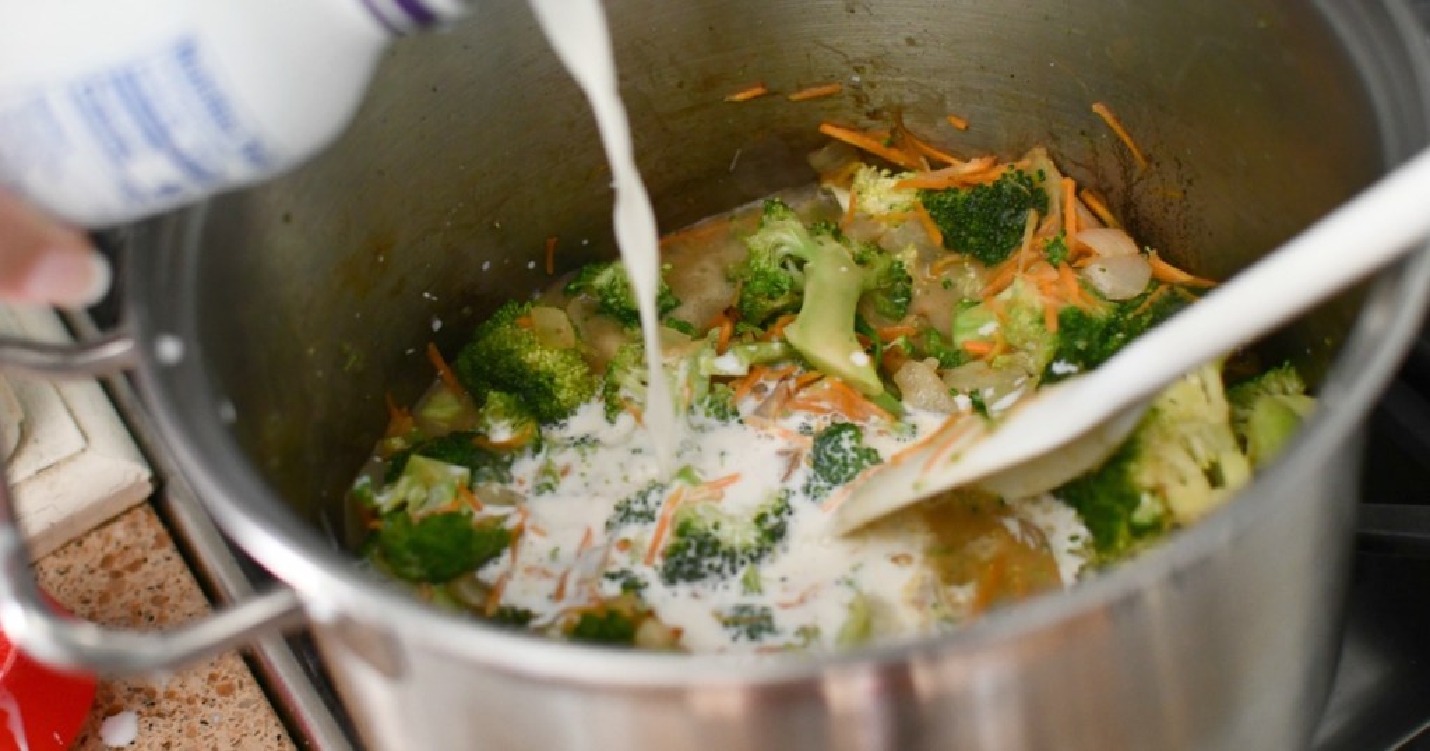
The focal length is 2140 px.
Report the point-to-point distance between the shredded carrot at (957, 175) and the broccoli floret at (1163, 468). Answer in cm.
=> That's roughly 12.8 centimetres.
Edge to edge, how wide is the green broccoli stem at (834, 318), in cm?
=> Something like 1.7 centimetres.
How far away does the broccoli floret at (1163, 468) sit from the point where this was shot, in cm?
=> 46.0 centimetres.
